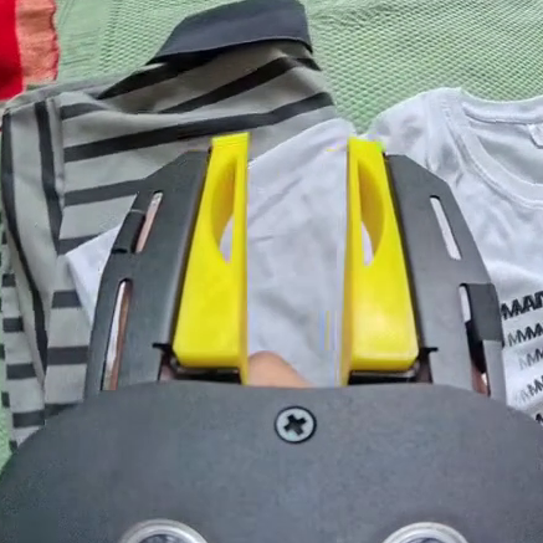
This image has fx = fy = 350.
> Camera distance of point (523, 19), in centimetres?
32.0 cm
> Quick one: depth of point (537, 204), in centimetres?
30.3 cm
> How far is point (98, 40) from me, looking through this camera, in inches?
13.5 in
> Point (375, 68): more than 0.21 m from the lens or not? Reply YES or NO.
YES
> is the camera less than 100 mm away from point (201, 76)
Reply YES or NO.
NO
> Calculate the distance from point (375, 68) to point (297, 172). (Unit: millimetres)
179 mm
